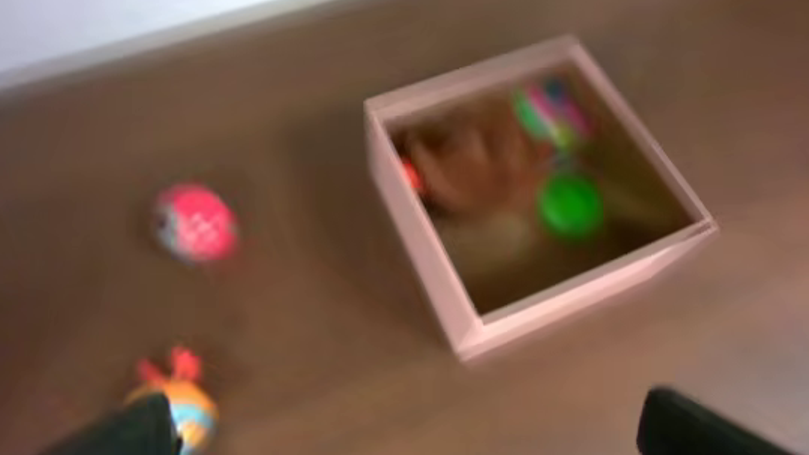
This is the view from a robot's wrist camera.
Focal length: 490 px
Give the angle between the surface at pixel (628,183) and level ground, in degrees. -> 89
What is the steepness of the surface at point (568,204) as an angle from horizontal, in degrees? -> 15
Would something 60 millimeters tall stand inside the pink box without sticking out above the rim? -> Yes
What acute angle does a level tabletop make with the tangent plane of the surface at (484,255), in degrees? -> 1
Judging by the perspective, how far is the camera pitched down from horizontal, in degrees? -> 64
